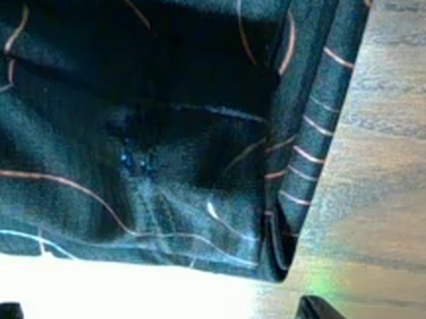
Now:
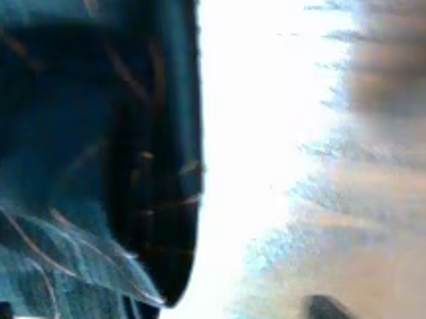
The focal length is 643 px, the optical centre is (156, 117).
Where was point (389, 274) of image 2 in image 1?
out of view
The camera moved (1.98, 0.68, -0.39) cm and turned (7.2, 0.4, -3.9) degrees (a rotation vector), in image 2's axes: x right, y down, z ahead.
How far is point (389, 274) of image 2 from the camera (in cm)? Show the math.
In image 1: out of view, so can't triangulate
Estimated depth ≈ 13.3 cm
